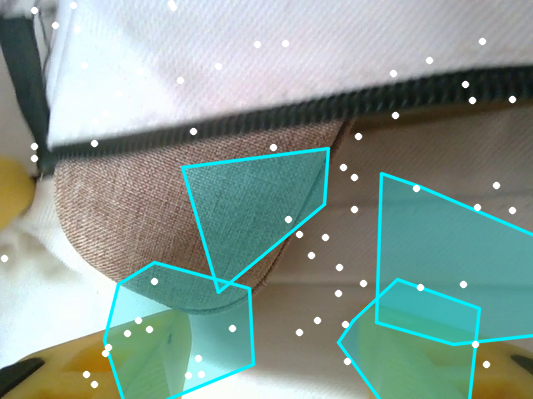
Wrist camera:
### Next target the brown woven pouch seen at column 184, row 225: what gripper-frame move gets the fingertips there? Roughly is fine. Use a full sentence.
The fingertips will meet the brown woven pouch seen at column 184, row 225 after a gripper-frame move of 2 cm to the left, 3 cm up and 0 cm back.

